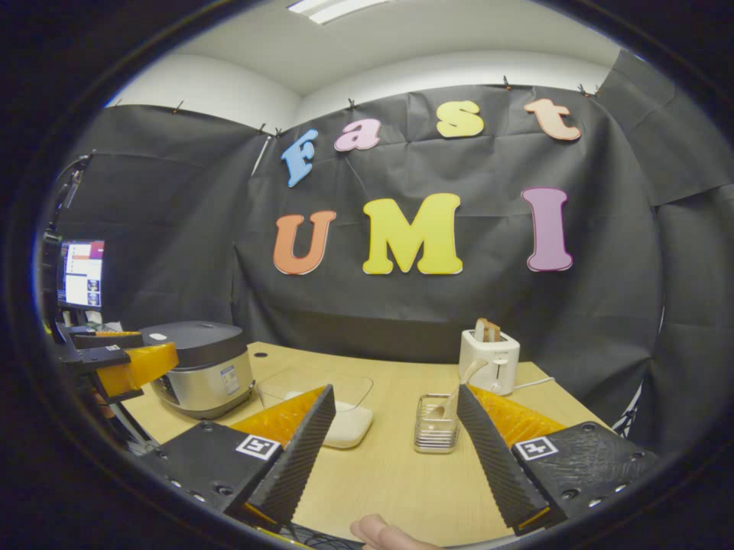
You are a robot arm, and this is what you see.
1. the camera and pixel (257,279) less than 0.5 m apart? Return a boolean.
false
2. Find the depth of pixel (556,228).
roughly 0.608 m
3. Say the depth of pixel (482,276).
roughly 0.724 m
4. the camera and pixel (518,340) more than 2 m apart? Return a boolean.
false
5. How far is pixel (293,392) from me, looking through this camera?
roughly 0.577 m
